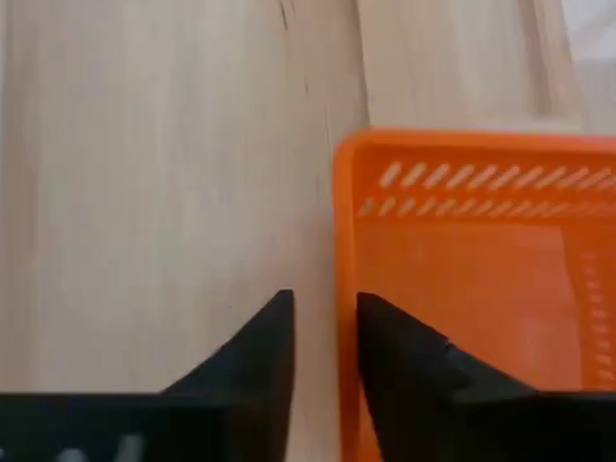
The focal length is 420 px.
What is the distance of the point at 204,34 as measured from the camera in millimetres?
163

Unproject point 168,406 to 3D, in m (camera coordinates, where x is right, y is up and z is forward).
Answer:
(-0.012, -0.015, 0.034)

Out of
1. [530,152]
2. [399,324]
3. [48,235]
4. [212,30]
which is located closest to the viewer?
[399,324]

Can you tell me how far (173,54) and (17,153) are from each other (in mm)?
68

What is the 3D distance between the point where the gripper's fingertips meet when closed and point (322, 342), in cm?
4.5

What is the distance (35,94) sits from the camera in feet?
0.493

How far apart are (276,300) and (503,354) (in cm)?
9.9

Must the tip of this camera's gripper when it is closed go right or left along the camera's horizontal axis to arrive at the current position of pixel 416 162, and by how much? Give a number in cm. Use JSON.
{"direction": "right", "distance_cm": 2.3}

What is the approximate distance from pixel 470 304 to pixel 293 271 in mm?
65

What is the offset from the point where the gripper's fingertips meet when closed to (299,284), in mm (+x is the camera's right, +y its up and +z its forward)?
(-9, 0, 42)

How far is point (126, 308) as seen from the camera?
14.2cm

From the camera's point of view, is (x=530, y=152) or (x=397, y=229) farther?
(x=397, y=229)

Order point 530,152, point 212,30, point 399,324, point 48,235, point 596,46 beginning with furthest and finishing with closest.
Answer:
point 596,46
point 212,30
point 48,235
point 530,152
point 399,324

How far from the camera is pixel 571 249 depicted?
0.161 meters

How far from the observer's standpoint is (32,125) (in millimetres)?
148

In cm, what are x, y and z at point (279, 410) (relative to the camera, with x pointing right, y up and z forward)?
(-0.5, -3.1, 7.1)

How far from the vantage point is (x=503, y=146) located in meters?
0.109

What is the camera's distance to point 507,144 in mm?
109

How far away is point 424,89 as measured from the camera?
171mm

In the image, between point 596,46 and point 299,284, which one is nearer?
point 299,284

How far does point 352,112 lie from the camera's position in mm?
165

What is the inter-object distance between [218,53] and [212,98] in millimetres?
19

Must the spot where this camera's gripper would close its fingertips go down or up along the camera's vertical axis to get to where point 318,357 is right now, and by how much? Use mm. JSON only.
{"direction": "down", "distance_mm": 25}

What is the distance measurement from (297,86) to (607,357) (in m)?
0.155

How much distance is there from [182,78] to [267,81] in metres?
0.033

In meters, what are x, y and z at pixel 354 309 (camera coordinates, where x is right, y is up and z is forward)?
(0.011, -0.018, 0.096)

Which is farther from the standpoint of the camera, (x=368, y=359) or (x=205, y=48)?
(x=205, y=48)
